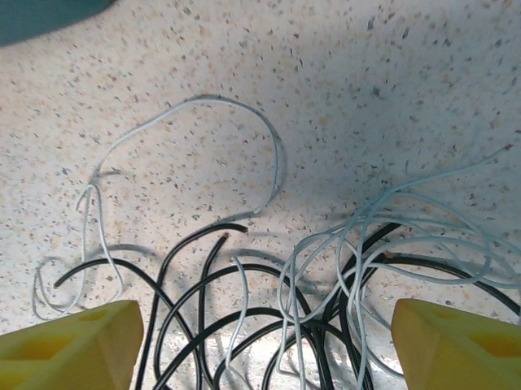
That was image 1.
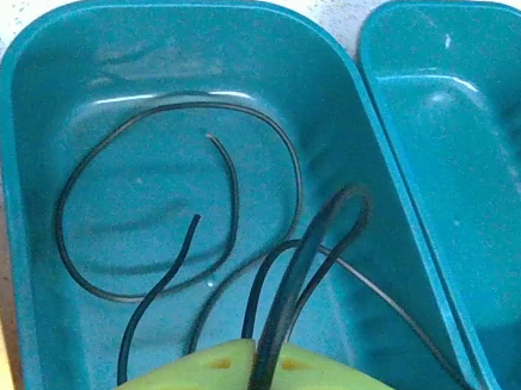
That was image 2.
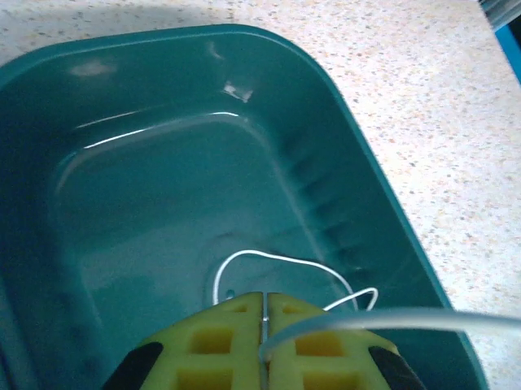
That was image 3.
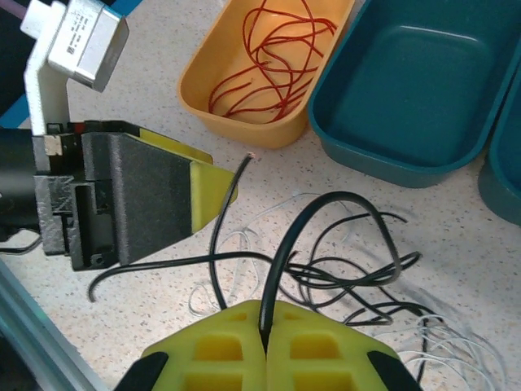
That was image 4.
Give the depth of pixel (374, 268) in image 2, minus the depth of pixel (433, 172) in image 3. -0.047 meters.
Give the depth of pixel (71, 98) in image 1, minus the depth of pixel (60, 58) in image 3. 0.081 meters.
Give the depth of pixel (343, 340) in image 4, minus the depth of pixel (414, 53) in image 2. -0.244 meters.
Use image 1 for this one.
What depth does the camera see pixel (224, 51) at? 0.168 meters.
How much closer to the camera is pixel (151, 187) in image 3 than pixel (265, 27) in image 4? 0.289 meters.
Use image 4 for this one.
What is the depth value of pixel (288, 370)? 0.057 meters.
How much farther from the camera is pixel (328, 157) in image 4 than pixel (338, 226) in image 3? 0.165 meters.
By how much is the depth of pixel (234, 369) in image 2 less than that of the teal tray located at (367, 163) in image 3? 0.086 meters.
